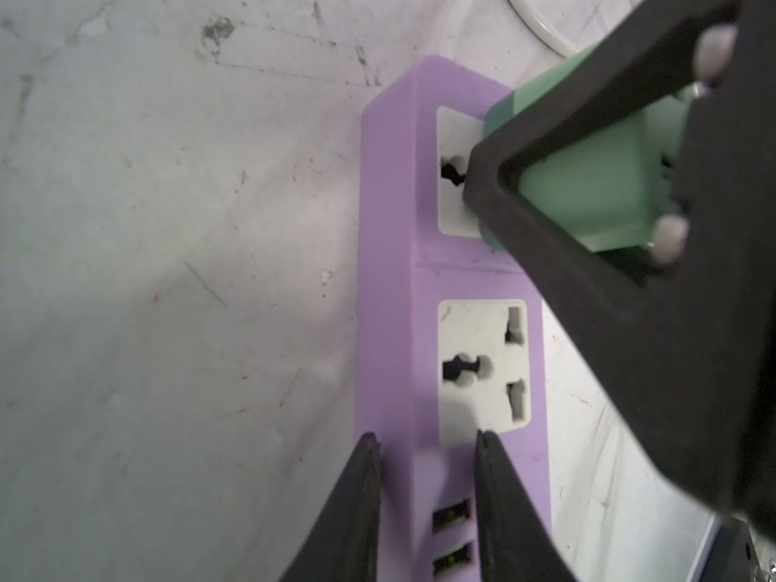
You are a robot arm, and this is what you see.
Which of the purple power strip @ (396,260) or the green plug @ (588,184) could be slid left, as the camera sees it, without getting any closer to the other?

The purple power strip.

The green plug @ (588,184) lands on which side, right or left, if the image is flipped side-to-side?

Left.

